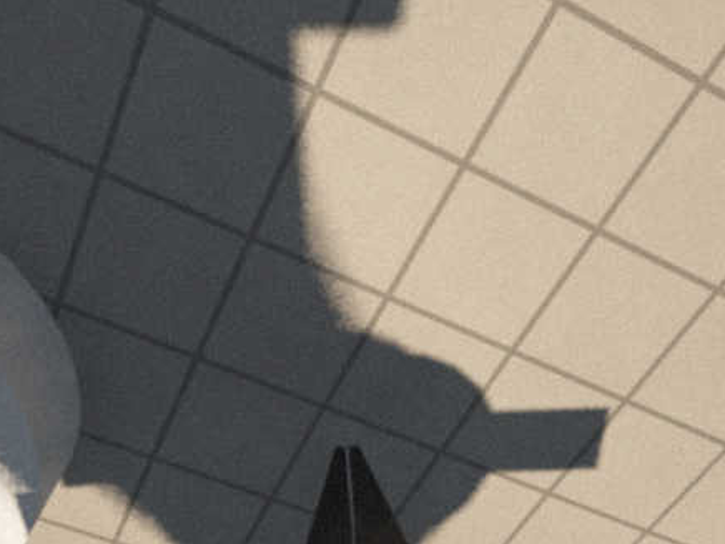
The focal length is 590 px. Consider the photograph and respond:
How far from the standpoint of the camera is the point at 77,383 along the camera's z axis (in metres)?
0.139

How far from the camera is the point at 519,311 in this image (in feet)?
0.456

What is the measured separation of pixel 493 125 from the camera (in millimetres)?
121

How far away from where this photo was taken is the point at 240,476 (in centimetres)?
15.4

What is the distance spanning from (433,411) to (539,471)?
0.117 ft

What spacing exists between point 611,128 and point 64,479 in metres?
0.155

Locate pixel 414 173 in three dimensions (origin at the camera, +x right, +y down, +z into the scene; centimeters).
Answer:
(1.1, -2.0, 12.4)

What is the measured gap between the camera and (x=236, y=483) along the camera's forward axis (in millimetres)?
154

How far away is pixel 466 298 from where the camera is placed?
0.448ft

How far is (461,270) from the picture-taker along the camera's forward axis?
0.439 ft

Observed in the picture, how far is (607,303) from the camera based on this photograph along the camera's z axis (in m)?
0.139

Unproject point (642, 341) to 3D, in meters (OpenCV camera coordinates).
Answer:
(0.066, 0.017, 0.144)

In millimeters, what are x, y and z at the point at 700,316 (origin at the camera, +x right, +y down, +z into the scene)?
(78, 11, 142)

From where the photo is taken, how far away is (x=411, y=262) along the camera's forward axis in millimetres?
132

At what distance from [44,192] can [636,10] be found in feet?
0.396
